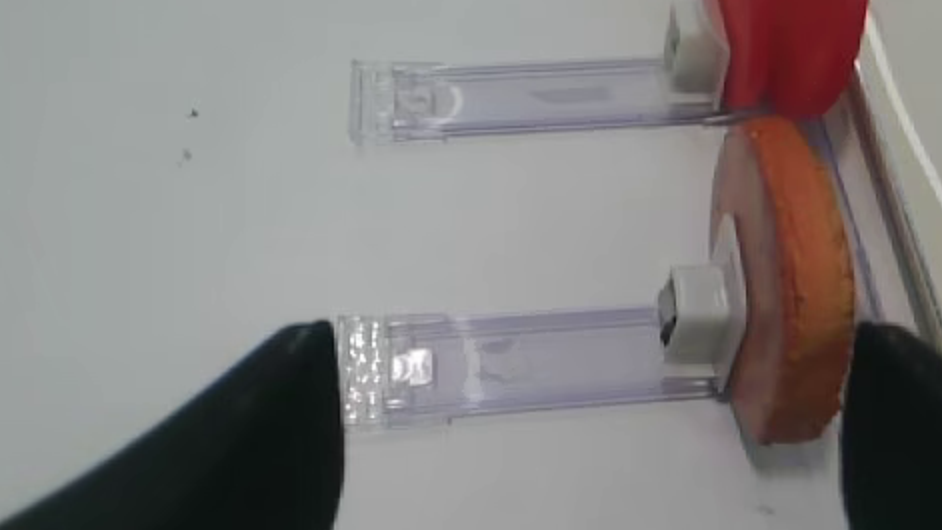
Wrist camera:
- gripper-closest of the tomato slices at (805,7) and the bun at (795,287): The bun.
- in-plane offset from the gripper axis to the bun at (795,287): 54 mm to the right / 58 mm down.
